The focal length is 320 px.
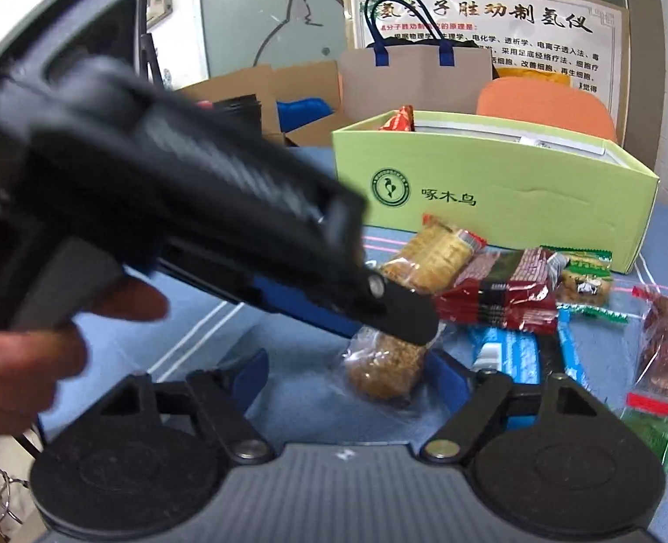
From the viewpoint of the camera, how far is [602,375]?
133mm

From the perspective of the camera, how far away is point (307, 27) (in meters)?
1.055

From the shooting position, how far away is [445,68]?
0.704 m

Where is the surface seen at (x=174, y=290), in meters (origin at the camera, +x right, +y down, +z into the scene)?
(-0.136, 0.016, 0.256)

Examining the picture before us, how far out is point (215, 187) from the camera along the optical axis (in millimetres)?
56

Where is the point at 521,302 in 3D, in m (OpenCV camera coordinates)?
(0.090, 0.015, 0.140)

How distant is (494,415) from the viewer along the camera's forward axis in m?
0.067

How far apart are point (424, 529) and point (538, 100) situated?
802 millimetres

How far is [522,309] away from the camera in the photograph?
5.50 inches

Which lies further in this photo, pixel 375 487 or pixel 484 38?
pixel 484 38

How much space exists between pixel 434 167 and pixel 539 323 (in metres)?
0.157

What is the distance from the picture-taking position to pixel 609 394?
122mm

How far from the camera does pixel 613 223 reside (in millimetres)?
185

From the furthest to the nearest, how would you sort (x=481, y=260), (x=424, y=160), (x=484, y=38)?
1. (x=484, y=38)
2. (x=424, y=160)
3. (x=481, y=260)

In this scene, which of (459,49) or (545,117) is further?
(459,49)

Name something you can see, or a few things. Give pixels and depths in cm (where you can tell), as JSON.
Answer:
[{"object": "clear wrapper", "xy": [384, 369]}, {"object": "blue packet", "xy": [513, 356], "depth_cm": 13.4}, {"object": "green-wrapped snack", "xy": [583, 277], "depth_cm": 17.8}, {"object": "open green box", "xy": [491, 194], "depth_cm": 23.3}, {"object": "yellow cracker pack", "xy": [430, 255], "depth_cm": 21.3}]

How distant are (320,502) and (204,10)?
192.6cm

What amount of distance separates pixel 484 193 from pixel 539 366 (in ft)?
0.510
